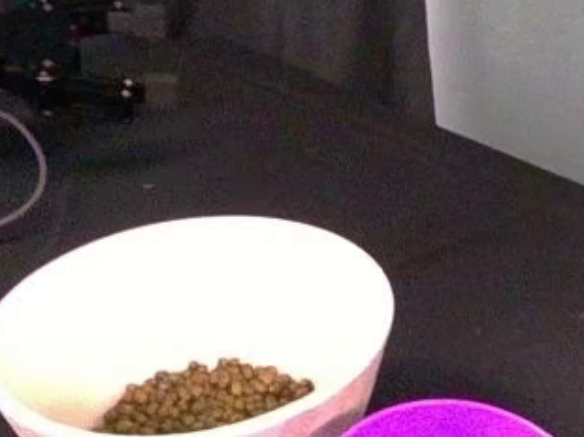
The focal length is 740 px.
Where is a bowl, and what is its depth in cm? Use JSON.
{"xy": [262, 291], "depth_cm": 30.9}
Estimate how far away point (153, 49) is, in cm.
86.3
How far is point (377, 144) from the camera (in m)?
0.58
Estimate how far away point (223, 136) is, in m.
0.60
